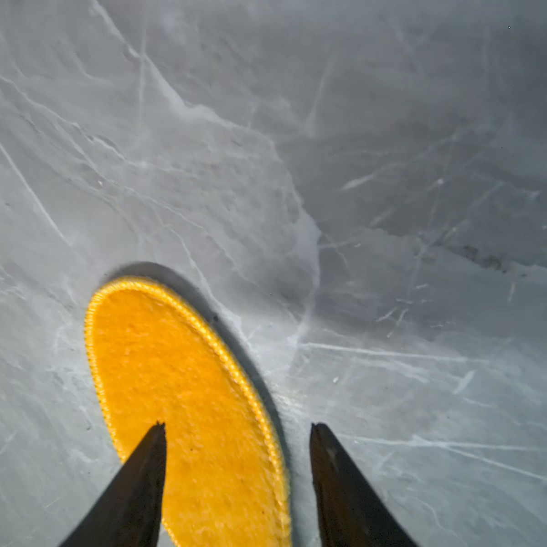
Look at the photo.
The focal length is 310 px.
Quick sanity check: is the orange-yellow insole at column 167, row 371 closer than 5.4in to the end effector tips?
Yes
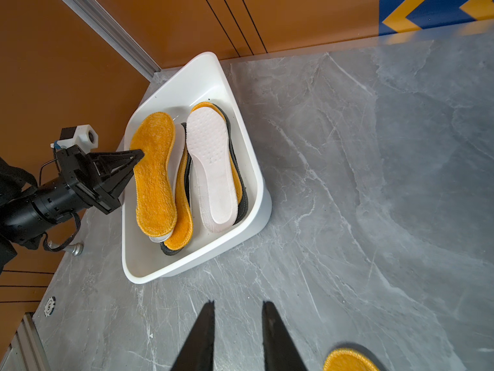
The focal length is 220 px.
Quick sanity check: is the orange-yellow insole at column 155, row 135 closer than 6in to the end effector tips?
No
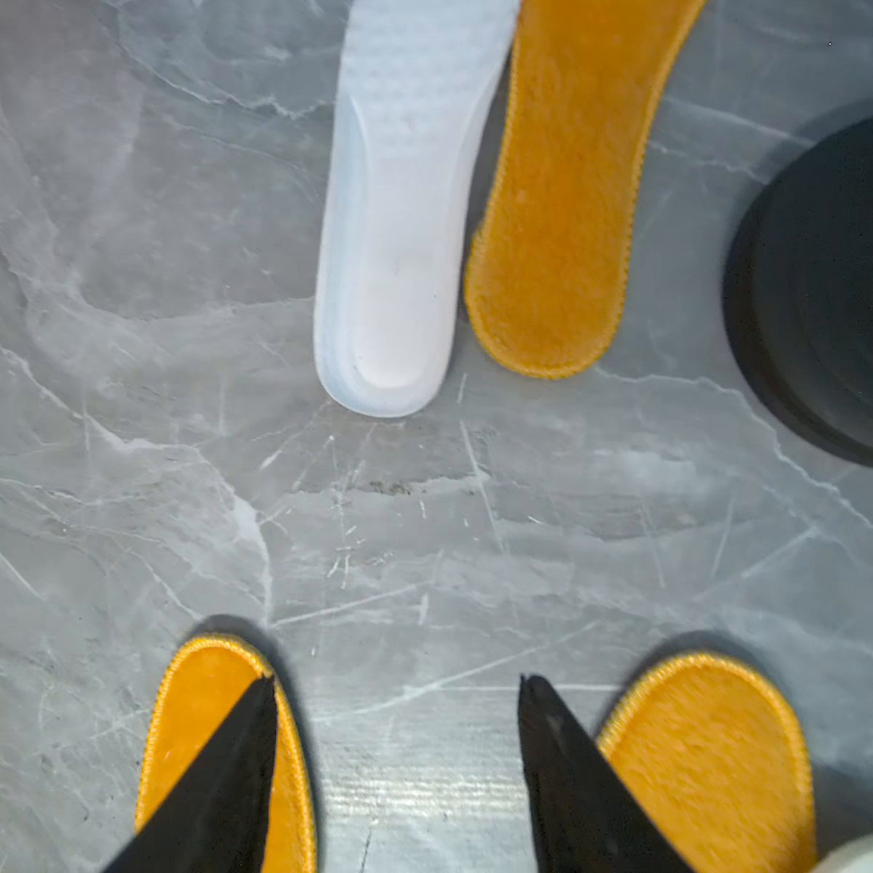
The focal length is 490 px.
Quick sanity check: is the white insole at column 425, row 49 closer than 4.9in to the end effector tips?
No
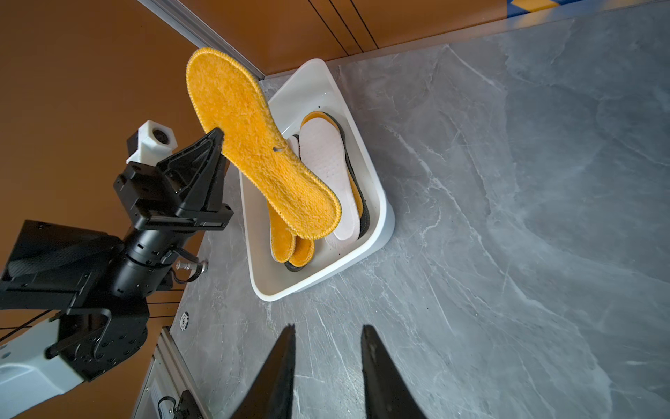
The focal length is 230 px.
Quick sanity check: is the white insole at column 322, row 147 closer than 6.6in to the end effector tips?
No
